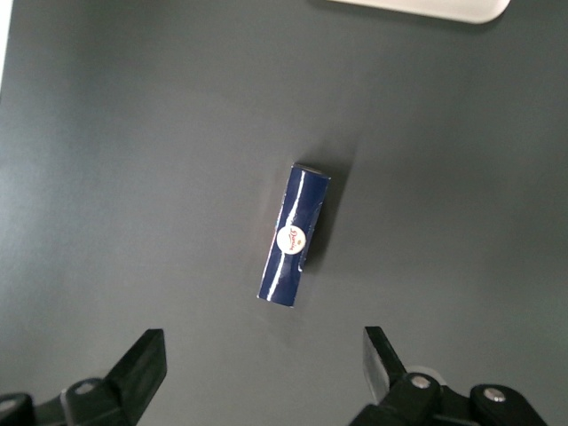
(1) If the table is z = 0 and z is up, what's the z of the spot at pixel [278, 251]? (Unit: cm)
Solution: 12.5 centimetres
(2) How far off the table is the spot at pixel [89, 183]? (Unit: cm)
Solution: 0.0 centimetres
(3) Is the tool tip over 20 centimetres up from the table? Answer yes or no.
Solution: yes
